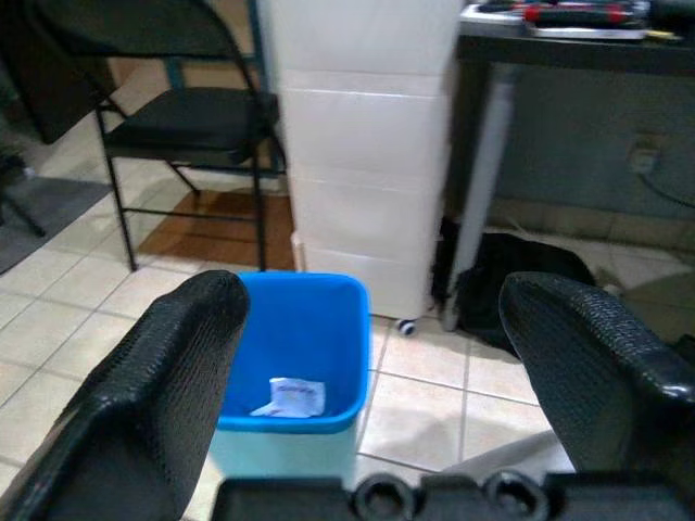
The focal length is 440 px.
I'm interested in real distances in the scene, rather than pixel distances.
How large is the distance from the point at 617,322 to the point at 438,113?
722mm

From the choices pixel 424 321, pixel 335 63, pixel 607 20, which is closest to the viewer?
pixel 607 20

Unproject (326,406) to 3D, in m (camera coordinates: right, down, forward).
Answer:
(-0.042, 0.298, 0.875)

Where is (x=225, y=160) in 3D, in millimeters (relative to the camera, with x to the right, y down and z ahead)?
(-283, -223, 1021)

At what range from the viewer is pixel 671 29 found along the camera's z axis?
0.60 metres

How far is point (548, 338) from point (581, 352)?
0.01 metres

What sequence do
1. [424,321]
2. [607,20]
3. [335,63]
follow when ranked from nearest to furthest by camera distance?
[607,20], [335,63], [424,321]

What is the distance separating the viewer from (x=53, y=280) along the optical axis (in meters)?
1.28

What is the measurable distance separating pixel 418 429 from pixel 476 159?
21.49 inches

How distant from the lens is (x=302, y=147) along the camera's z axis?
0.84 metres

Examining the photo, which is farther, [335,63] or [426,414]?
[426,414]

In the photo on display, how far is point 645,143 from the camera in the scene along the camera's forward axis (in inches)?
43.72

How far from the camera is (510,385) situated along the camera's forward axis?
0.96 m

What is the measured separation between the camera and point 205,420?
0.257 ft

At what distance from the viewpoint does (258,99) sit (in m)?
1.01

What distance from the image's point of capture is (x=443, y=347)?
1.05 meters

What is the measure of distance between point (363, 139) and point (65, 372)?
34.46 inches

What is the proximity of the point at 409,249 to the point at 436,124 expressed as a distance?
0.892ft

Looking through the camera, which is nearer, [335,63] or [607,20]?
[607,20]

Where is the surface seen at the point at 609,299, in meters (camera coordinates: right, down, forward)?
(0.046, 0.008, 0.077)

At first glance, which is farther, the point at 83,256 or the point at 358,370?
the point at 83,256

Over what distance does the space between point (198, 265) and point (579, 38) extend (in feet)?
3.57

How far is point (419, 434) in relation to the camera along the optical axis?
2.917 feet
